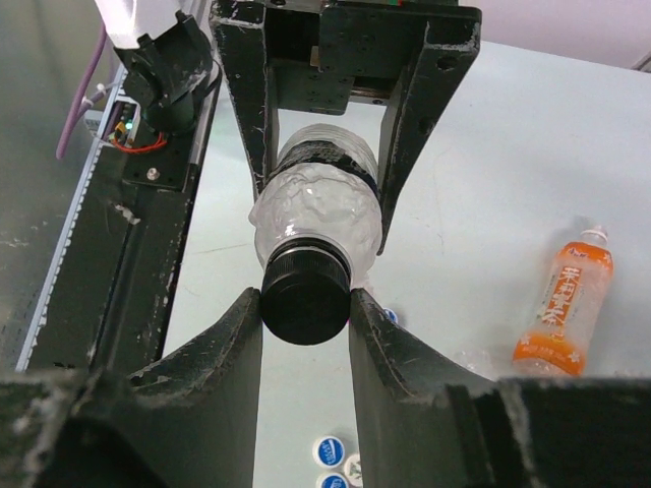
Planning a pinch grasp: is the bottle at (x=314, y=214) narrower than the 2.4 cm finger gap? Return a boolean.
False
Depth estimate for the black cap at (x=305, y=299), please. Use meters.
Roughly 0.137 m.
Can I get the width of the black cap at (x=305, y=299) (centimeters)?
Roughly 2.8 cm.
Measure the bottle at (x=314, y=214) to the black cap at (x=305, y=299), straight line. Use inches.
Roughly 1.7 in.
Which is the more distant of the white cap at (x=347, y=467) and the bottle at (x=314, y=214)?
The white cap.
